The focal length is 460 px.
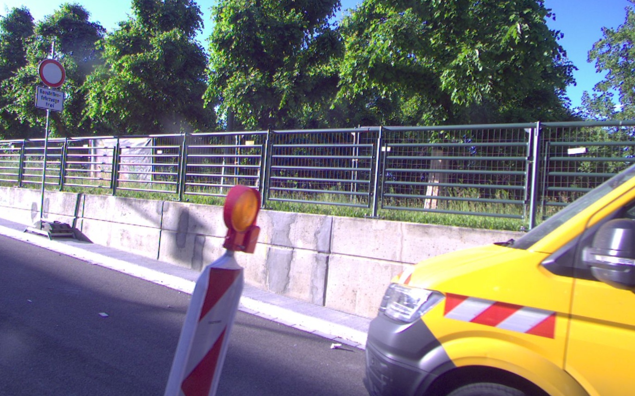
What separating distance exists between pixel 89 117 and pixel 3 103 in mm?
9878

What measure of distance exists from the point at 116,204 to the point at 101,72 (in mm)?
13011

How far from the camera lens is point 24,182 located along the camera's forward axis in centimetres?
1258

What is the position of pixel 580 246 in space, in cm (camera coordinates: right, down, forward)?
(132, 23, 239)

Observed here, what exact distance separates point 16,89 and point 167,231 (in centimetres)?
2022

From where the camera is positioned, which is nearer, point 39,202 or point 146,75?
point 39,202

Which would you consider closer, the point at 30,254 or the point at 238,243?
the point at 238,243

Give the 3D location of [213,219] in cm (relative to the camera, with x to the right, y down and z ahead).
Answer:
(-173, 33, 749)

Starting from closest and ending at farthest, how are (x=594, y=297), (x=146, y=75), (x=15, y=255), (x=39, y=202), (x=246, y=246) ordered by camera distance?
(x=594, y=297), (x=246, y=246), (x=15, y=255), (x=39, y=202), (x=146, y=75)

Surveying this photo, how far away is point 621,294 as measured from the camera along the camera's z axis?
2266 millimetres

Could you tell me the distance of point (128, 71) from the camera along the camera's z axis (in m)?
17.6

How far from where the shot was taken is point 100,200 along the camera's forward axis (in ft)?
30.0

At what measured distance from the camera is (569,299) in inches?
94.2

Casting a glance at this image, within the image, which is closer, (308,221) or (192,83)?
(308,221)

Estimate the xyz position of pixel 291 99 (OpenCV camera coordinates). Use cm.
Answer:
(-86, -300, 1448)

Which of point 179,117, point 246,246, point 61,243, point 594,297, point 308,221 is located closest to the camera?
point 594,297

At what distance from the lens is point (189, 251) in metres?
7.73

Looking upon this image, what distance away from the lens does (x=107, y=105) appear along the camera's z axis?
1814cm

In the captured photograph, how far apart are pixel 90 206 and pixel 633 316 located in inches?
372

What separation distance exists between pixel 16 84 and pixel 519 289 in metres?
26.7

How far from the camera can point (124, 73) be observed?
17602mm

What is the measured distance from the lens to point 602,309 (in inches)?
90.7

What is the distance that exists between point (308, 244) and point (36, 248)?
5.90m
